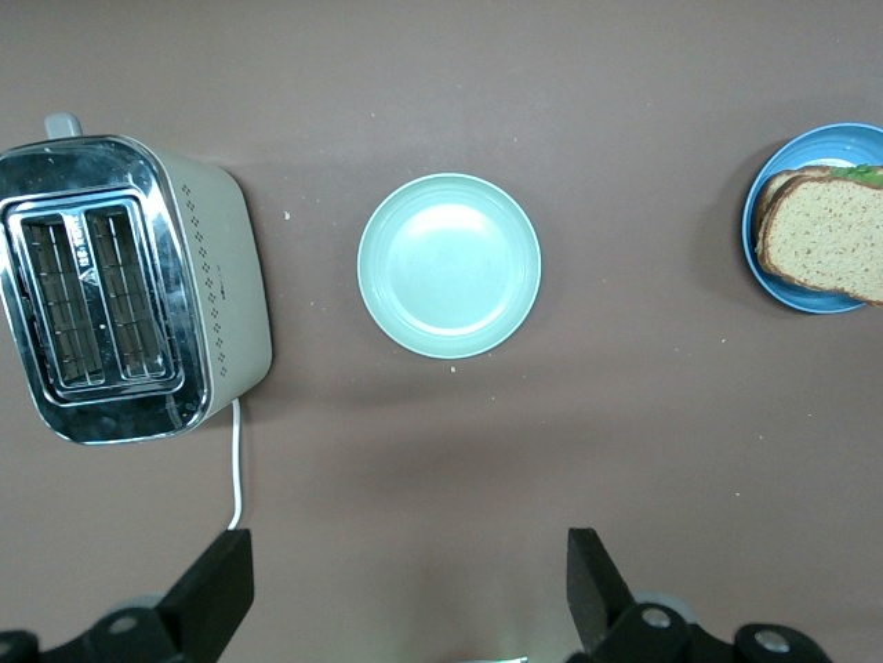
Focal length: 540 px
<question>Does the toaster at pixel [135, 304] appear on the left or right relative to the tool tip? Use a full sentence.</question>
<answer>Relative to the end effector, the toaster at pixel [135, 304] falls on the left.</answer>
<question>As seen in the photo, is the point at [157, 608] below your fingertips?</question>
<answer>Yes.</answer>
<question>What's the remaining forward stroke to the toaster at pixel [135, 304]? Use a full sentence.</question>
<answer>The fingertips would draw level with the toaster at pixel [135, 304] after a forward move of 11.1 inches.</answer>
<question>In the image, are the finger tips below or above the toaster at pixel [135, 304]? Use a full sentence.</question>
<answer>The finger tips appear below the toaster at pixel [135, 304] in the image.</answer>
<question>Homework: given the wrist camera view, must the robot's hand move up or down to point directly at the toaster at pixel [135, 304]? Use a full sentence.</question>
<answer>Judging by the wrist camera, the tool tip reaches alignment with the toaster at pixel [135, 304] by moving up.</answer>
